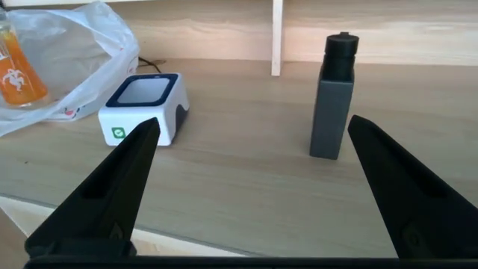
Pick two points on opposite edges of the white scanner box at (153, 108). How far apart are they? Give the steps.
Actual span ≈ 12.6 cm
Edge pixels: (101, 108), (188, 108)
Span in the image = 188 - 101 = 87 px
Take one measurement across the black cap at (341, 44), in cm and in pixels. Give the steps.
Actual span ≈ 2.9 cm
Edge pixels: (326, 44), (357, 44)
Span in the image = 357 - 326 = 31 px
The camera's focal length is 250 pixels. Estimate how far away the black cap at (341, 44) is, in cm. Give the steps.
Distance from the camera = focal length · actual span / span in the image = 250 · 2.9 / 31 = 23.4 cm
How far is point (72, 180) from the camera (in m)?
0.309
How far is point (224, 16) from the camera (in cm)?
58.5
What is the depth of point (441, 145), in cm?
31.3
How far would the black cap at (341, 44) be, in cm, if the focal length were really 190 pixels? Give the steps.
Distance from the camera = focal length · actual span / span in the image = 190 · 2.9 / 31 = 17.8 cm
